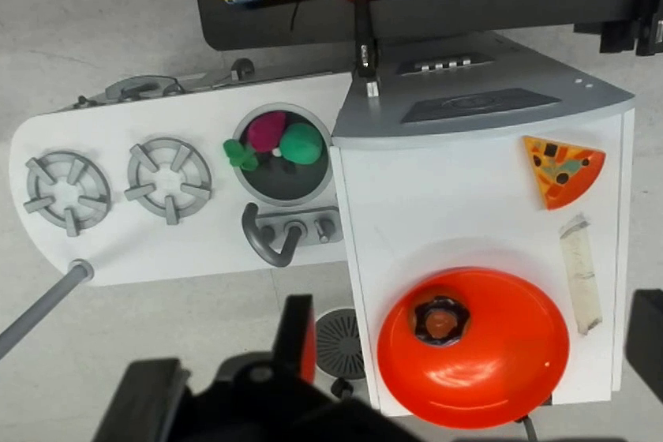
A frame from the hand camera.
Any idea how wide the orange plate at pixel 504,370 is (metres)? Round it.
0.18 m.

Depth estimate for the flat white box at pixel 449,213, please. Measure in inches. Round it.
21 in.

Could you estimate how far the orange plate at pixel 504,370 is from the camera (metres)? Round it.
0.59 m.

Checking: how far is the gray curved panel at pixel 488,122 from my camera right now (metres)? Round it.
0.48 m.

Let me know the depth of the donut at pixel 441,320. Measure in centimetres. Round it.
55 cm.

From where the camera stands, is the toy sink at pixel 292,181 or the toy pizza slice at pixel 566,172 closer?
The toy pizza slice.

